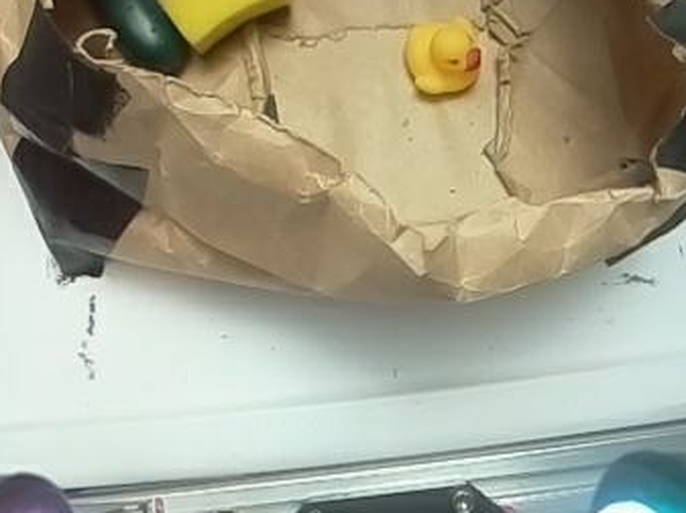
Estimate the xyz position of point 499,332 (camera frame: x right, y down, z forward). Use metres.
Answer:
(0.068, 0.033, 0.295)

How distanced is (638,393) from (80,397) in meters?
0.244

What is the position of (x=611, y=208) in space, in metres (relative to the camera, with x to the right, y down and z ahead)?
(0.078, -0.014, 0.196)

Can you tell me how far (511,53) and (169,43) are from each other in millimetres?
152

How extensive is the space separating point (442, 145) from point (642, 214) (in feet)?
0.392

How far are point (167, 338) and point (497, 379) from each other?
0.145 metres

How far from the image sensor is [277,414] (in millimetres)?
288

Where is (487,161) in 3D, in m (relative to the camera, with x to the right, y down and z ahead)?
(0.064, -0.042, 0.303)

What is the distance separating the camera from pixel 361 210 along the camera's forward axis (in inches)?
7.39

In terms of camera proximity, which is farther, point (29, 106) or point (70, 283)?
point (70, 283)

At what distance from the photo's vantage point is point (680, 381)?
293mm

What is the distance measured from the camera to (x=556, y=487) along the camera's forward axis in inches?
11.31

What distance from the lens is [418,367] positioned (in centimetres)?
29.2

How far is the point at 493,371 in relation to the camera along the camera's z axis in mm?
293

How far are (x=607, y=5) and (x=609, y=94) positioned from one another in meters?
0.041

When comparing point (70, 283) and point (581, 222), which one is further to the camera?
point (70, 283)

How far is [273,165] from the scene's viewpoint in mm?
189

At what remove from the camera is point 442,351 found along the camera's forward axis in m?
0.293

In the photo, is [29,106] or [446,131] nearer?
[29,106]

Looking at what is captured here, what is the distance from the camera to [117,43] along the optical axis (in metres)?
0.290

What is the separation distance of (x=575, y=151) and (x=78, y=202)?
0.689 ft
